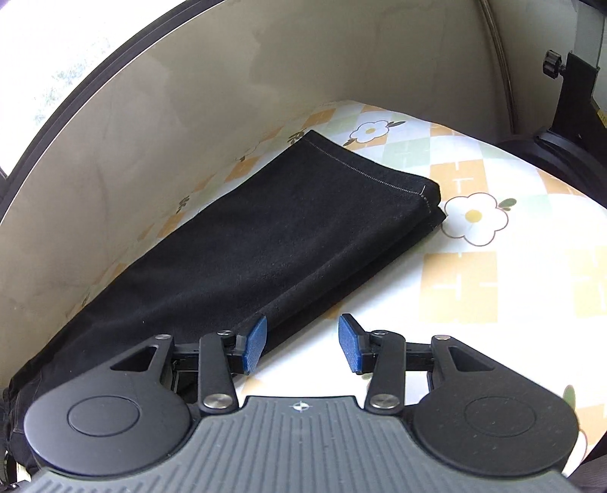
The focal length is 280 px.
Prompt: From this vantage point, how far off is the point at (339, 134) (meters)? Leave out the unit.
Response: 0.399

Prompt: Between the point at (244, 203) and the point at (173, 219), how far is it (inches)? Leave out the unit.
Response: 7.9

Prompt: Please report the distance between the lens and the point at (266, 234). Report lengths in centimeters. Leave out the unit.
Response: 29.6

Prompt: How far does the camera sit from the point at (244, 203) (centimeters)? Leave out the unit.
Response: 35.1

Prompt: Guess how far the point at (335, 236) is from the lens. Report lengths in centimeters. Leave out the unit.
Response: 23.5

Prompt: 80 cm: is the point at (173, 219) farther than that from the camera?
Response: No.

